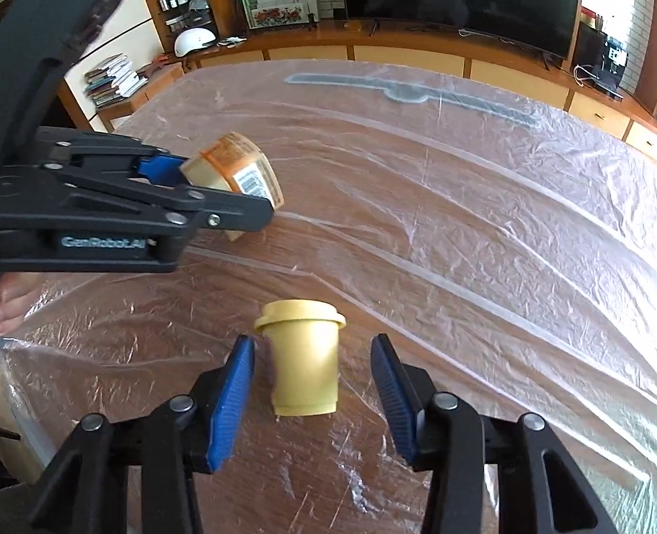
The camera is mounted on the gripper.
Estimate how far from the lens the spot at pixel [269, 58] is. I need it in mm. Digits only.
1360
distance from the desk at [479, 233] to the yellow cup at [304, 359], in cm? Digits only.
12.3
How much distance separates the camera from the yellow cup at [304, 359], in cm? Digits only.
10.4
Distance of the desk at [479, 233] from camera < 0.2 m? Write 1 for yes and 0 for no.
1
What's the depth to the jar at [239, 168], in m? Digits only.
0.135
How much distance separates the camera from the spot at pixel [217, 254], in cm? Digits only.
17.1
